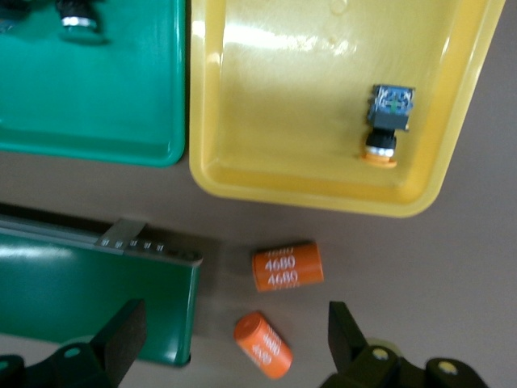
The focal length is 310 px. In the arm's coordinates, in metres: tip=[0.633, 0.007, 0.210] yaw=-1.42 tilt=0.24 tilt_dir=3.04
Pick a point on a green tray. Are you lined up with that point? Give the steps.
Green tray: at (107, 103)
Spot straight below the gripper: (259, 191)
Error right in the picture: about -0.167 m
Error up in the picture: about 0.092 m
Picture right, in the arm's axes = (cos(yaw), sin(yaw)) = (cos(-1.42), sin(-1.42)) = (0.150, -0.989)
Picture up, in the arm's axes = (-sin(yaw), cos(yaw)) = (0.989, 0.150)
Move = error right * picture right + error up * picture up = -0.167 * (0.150, -0.989) + 0.092 * (0.989, 0.150) = (0.066, 0.179) m
New position = tip + move = (0.633, 0.007) + (0.066, 0.179) = (0.699, 0.186) m
Distance to move = sqrt(0.066^2 + 0.179^2) = 0.191 m
Lined up (within 0.02 m)? 0.191 >= 0.02, so no
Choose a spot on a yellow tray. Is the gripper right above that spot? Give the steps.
Yellow tray: at (286, 70)
Spot straight below the gripper: (259, 191)
Error right in the picture: about 0.028 m
Error up in the picture: about 0.123 m
Picture right, in the arm's axes = (cos(yaw), sin(yaw)) = (cos(-1.42), sin(-1.42)) = (0.150, -0.989)
Picture up, in the arm's axes = (-sin(yaw), cos(yaw)) = (0.989, 0.150)
Move = error right * picture right + error up * picture up = 0.028 * (0.150, -0.989) + 0.123 * (0.989, 0.150) = (0.126, -0.009) m
New position = tip + move = (0.633, 0.007) + (0.126, -0.009) = (0.759, -0.002) m
Distance to move = sqrt(0.126^2 + (-0.009)^2) = 0.126 m
Lined up (within 0.02 m)? 0.126 >= 0.02, so no
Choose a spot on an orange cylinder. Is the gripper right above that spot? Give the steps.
Orange cylinder: at (255, 337)
Spot straight below the gripper: (259, 191)
Error right in the picture: about -0.005 m
Error up in the picture: about -0.199 m
Picture right, in the arm's axes = (cos(yaw), sin(yaw)) = (cos(-1.42), sin(-1.42)) = (0.150, -0.989)
Picture up, in the arm's axes = (-sin(yaw), cos(yaw)) = (0.989, 0.150)
Move = error right * picture right + error up * picture up = -0.005 * (0.150, -0.989) + (-0.199) * (0.989, 0.150) = (-0.198, -0.025) m
New position = tip + move = (0.633, 0.007) + (-0.198, -0.025) = (0.435, -0.018) m
Distance to move = sqrt((-0.198)^2 + (-0.025)^2) = 0.200 m
Lined up (within 0.02 m)? 0.200 >= 0.02, so no
